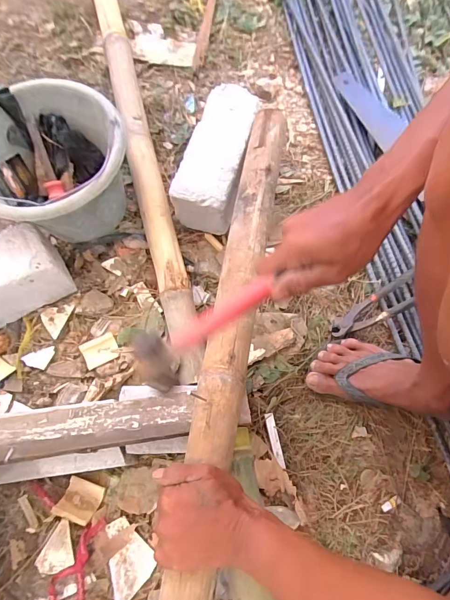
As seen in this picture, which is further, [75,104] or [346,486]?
[75,104]

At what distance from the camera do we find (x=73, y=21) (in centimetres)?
95.4

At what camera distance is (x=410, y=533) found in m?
0.471

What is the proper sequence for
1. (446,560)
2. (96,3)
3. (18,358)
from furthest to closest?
(96,3) > (18,358) > (446,560)

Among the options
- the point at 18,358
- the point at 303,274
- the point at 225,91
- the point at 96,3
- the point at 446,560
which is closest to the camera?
the point at 303,274

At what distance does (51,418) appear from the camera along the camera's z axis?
47.5 centimetres

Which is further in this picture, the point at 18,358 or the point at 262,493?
the point at 18,358

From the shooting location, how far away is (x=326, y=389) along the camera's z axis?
559 millimetres

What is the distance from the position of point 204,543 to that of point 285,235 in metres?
0.329

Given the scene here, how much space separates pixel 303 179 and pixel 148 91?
404mm

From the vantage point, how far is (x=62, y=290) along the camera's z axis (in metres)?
0.684

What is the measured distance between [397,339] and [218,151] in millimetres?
455

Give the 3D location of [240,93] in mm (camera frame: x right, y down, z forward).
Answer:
(36, -383, 736)

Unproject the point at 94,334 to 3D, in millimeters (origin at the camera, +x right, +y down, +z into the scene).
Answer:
(-231, 70, 672)

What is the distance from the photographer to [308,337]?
0.623 m

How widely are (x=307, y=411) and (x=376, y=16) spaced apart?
38.48 inches

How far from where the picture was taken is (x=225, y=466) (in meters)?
0.421

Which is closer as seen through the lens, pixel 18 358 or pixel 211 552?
pixel 211 552

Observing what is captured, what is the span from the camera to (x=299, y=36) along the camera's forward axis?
909 millimetres

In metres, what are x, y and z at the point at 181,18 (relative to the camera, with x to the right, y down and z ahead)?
(-0.091, -0.643, 0.937)

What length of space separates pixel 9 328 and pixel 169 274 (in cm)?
30.8

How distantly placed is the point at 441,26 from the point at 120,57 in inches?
29.84

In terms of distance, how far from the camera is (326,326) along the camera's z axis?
0.619m
